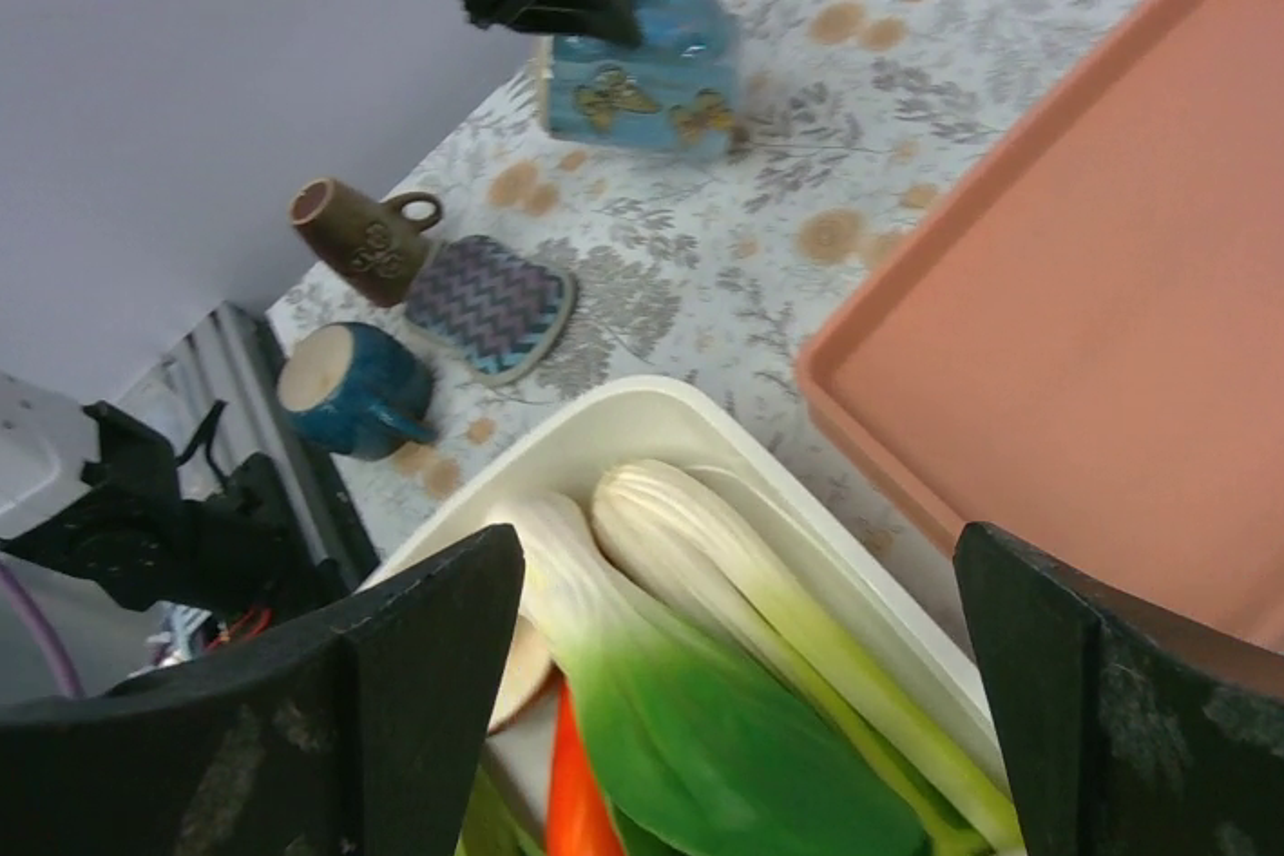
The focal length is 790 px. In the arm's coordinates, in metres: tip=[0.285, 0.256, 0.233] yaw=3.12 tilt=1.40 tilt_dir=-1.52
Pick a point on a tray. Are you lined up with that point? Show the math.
Tray: at (1159, 366)
Where the gripper would land if lowered vertically: (929, 712)
Offset right in the image: about 0.114 m
Offset up in the image: about 0.135 m
Image right, in the arm's axes = (cos(yaw), sin(yaw)) = (cos(3.12), sin(3.12)) = (-1.000, 0.022)
Image up, in the arm's axes = (-sin(yaw), cos(yaw)) = (-0.022, -1.000)
Move = offset right * image right + offset up * image up = 0.114 * (-1.000, 0.022) + 0.135 * (-0.022, -1.000) = (-0.117, -0.132) m
Target = tip + move = (0.285, 0.256) + (-0.117, -0.132) = (0.168, 0.124) m
Length of the move = sqrt((-0.117)^2 + (-0.132)^2) = 0.176 m
Lined up (within 0.02 m)? 0.176 >= 0.02, so no
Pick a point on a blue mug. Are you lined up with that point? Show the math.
Blue mug: at (354, 384)
Where the gripper would land if lowered vertically: (929, 712)
Offset right in the image: about -0.324 m
Offset up in the image: about 0.210 m
Image right, in the arm's axes = (cos(yaw), sin(yaw)) = (cos(3.12), sin(3.12)) = (-1.000, 0.022)
Image up, in the arm's axes = (-sin(yaw), cos(yaw)) = (-0.022, -1.000)
Move = offset right * image right + offset up * image up = -0.324 * (-1.000, 0.022) + 0.210 * (-0.022, -1.000) = (0.319, -0.217) m
Target = tip + move = (0.285, 0.256) + (0.319, -0.217) = (0.604, 0.039) m
Length of the move = sqrt(0.319^2 + (-0.217)^2) = 0.386 m
Lined up (within 0.02 m)? 0.386 >= 0.02, so no
